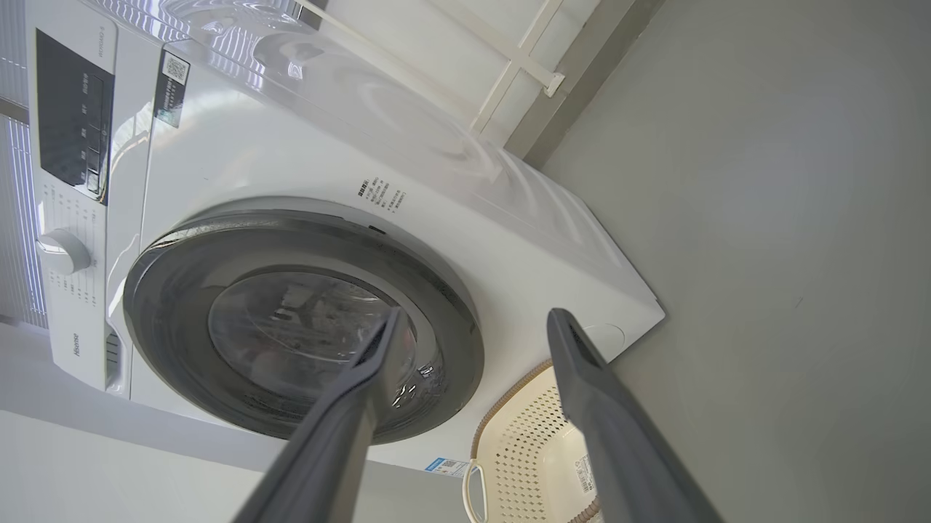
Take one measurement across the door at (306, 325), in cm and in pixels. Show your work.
Physical span ~ 45.1 cm
Edge pixels: (125, 316), (480, 335)
Span in pixels = sqrt((480 - 125)**2 + (335 - 316)**2) = 356 px
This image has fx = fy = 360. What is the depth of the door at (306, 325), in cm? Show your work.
Distance = focal length * physical span / span in pixels = 360 * 45.1 / 356 = 45.6 cm
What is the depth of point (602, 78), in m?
1.062
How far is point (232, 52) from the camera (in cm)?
36.2
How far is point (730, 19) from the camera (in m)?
0.708
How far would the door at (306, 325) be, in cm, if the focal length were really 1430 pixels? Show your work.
Distance = focal length * physical span / span in pixels = 1430 * 45.1 / 356 = 181.2 cm
